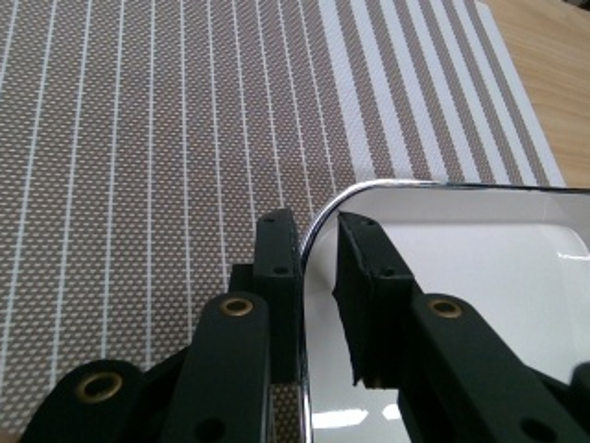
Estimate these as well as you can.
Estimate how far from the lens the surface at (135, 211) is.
Depth: 135 mm.

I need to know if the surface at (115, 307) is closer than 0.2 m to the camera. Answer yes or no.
yes

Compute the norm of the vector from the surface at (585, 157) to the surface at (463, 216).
~176 mm

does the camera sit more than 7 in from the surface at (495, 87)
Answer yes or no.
yes

